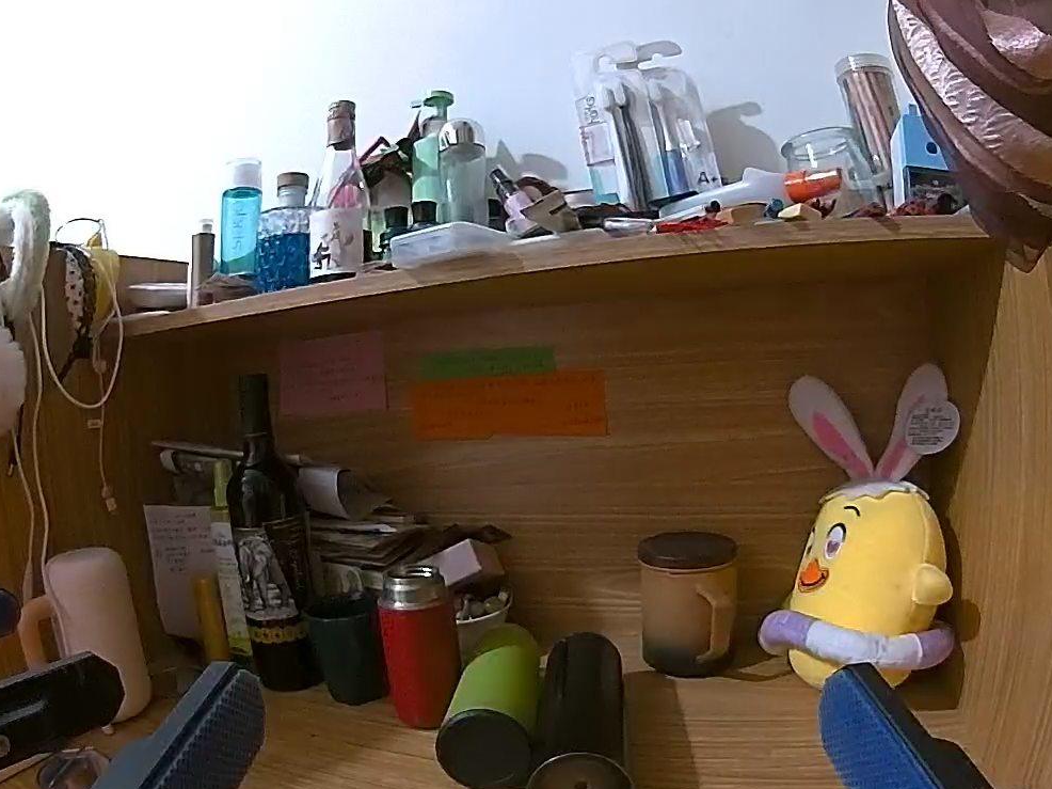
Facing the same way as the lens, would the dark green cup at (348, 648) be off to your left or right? left
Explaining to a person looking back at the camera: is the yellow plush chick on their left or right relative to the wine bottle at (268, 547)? left
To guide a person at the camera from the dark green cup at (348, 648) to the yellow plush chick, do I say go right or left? right
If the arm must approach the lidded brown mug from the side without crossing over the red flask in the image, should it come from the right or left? right
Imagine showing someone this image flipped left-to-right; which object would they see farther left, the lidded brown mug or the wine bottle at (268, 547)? the lidded brown mug
